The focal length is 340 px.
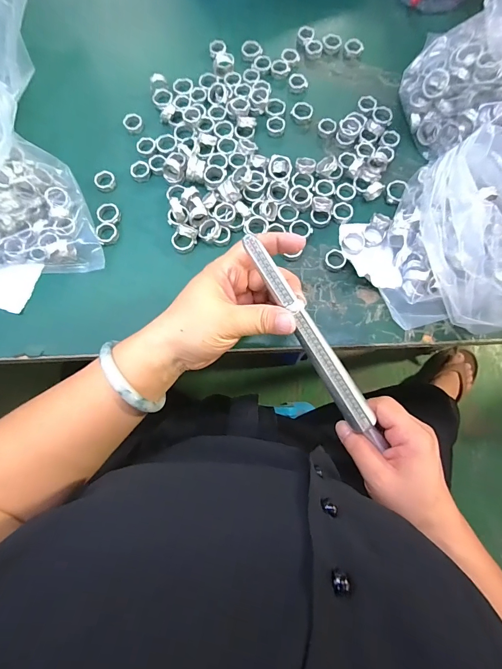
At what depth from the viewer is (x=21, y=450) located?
24.4cm

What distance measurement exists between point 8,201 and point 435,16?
21.19 inches

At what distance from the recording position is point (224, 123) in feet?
1.25

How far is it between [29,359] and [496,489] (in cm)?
118.5

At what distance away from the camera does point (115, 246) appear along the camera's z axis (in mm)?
346

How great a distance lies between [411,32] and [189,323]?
472mm

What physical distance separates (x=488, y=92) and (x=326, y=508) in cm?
39.3

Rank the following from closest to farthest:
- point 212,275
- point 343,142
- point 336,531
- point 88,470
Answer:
point 336,531 → point 212,275 → point 88,470 → point 343,142

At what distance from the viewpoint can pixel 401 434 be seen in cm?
27.4

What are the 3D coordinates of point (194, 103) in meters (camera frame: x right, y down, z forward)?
(-0.063, -0.260, 0.387)

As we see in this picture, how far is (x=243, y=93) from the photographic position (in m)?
0.39

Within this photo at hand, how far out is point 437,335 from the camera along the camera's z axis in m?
0.32

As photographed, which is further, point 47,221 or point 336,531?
point 47,221

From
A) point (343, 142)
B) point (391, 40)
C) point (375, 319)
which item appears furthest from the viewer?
point (391, 40)

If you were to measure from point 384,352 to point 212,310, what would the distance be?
0.91 metres

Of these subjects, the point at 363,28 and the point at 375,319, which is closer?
the point at 375,319

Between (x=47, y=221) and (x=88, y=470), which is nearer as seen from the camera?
(x=88, y=470)

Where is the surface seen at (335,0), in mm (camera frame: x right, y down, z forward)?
(108, -427, 440)

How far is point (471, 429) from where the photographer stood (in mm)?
1024

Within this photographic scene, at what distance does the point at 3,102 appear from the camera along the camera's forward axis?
303 mm

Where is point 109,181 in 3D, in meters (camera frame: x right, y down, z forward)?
(-0.151, -0.163, 0.368)

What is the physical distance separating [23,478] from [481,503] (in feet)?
3.81

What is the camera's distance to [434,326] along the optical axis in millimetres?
324
